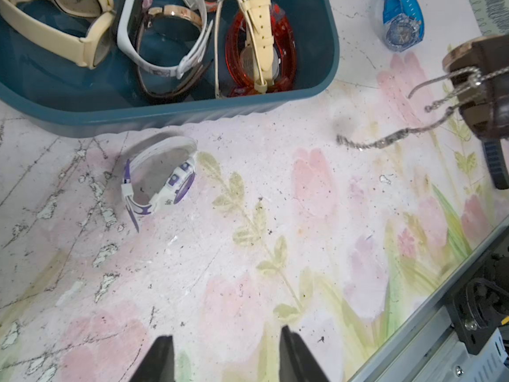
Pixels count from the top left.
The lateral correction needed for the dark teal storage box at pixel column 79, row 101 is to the left.
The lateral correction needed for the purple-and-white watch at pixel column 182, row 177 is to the left.
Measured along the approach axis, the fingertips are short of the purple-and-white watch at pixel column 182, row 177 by 11.9 cm.
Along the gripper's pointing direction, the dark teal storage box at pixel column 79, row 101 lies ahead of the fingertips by 14.8 cm.
